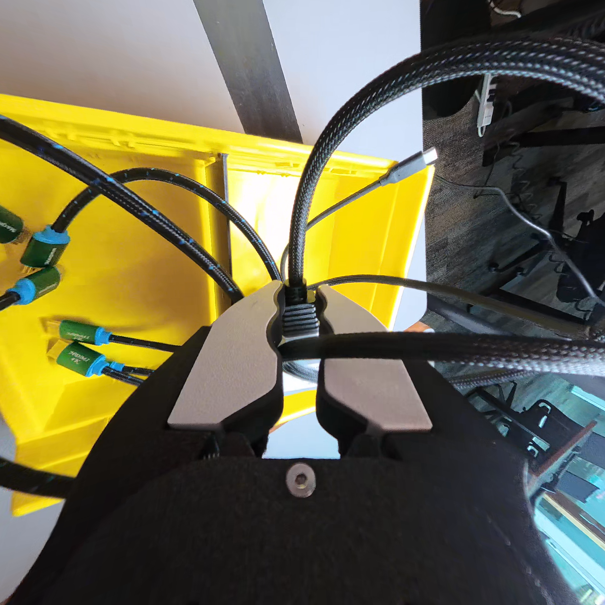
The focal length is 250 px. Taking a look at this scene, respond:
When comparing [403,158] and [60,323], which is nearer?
[60,323]

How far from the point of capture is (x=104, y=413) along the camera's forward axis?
0.207 meters

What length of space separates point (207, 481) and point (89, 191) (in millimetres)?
178

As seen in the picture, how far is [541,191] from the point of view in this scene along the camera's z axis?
1659mm

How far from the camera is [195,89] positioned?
185 mm

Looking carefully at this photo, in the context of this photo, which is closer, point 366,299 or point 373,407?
point 373,407

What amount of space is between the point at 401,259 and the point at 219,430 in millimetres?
196

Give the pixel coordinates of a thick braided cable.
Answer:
[302, 209]

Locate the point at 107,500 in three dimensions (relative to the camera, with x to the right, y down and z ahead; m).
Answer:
(-0.038, 0.038, 0.049)

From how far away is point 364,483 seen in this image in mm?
49

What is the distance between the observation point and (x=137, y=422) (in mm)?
63

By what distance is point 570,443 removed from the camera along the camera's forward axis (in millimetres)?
2025

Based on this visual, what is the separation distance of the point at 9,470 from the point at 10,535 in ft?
1.107

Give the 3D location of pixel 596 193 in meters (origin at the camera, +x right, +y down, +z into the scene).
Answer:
(2.333, -0.860, 2.011)

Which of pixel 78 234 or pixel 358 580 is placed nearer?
pixel 358 580

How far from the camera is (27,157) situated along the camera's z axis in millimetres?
160

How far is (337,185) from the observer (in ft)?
0.858

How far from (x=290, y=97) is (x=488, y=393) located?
10.507 feet
